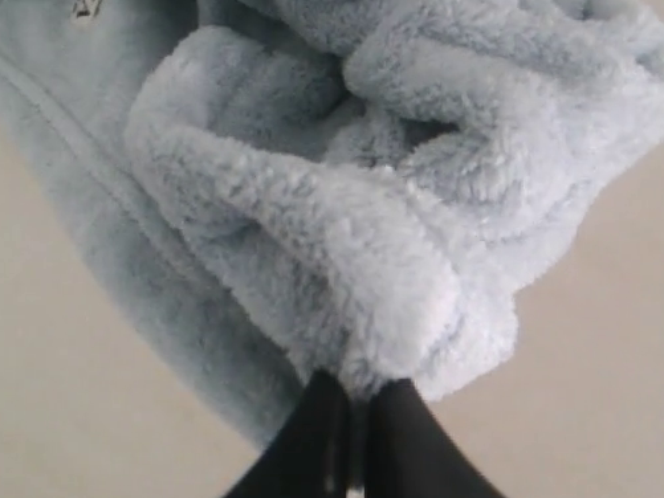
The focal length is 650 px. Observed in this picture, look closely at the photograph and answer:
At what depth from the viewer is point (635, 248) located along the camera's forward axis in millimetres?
243

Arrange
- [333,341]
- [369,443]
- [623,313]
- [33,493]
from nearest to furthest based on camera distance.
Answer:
[369,443]
[333,341]
[623,313]
[33,493]

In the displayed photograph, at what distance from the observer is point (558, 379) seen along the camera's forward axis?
0.246 m

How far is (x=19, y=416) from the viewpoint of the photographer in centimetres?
27.7

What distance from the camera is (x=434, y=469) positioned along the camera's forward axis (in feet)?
0.266

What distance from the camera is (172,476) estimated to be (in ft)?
0.872

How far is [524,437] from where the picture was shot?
0.247 m

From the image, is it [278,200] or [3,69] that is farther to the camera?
[3,69]

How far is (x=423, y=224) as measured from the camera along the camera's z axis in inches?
5.15

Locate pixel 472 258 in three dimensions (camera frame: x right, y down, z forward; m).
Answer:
(0.029, 0.002, 0.132)

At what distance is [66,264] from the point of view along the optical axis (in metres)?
0.276

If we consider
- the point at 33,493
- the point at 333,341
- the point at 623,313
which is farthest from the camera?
the point at 33,493

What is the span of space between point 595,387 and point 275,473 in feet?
0.644

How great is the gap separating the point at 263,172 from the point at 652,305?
0.562 feet

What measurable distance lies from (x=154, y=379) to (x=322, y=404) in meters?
0.187

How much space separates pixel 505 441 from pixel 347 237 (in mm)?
157

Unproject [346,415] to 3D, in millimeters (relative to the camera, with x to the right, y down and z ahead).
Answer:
(2, 25, 98)

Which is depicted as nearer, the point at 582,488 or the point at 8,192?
the point at 582,488

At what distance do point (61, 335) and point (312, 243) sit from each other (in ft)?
0.606

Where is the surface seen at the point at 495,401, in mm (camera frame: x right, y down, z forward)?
(62, 58, 249)

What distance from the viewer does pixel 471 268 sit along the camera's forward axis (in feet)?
0.429

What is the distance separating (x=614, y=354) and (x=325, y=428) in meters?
0.186

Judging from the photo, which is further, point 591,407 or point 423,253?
point 591,407
